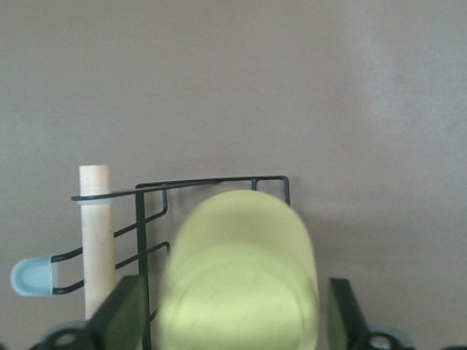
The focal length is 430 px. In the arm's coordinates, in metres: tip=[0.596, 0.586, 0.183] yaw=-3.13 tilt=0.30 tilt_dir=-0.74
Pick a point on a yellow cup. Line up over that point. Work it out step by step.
Yellow cup: pixel (237, 313)
Spot straight below the gripper: (238, 296)
Offset right in the image ≈ 0.007 m
Offset up in the image ≈ 0.002 m
Image right, in the arm's axes = (cos(yaw), sin(yaw)) = (cos(-3.13), sin(-3.13)) = (-1.000, -0.012)
Image up, in the arm's axes = (-sin(yaw), cos(yaw)) = (0.012, -1.000)
Move = offset right × image right + offset up × image up = 0.007 × (-1.000, -0.012) + 0.002 × (0.012, -1.000) = (-0.007, -0.002) m
Goal = tip + move = (0.596, 0.586) + (-0.007, -0.002) = (0.589, 0.584) m
Distance to move = √((-0.007)² + (-0.002)²) = 0.007 m
Lined up before moving (within 0.02 m)? 0.007 < 0.02, so yes
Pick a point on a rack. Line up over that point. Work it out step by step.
Rack: pixel (159, 188)
Spot straight below the gripper: (238, 296)
Offset right in the image ≈ -0.118 m
Offset up in the image ≈ 0.038 m
Image right, in the arm's axes = (cos(yaw), sin(yaw)) = (cos(-3.13), sin(-3.13)) = (-1.000, -0.012)
Image up, in the arm's axes = (-sin(yaw), cos(yaw)) = (0.012, -1.000)
Move = offset right × image right + offset up × image up = -0.118 × (-1.000, -0.012) + 0.038 × (0.012, -1.000) = (0.118, -0.037) m
Goal = tip + move = (0.596, 0.586) + (0.118, -0.037) = (0.714, 0.549) m
Distance to move = √(0.118² + (-0.037)²) = 0.124 m
Lined up before moving (within 0.02 m)? 0.124 ≥ 0.02, so no
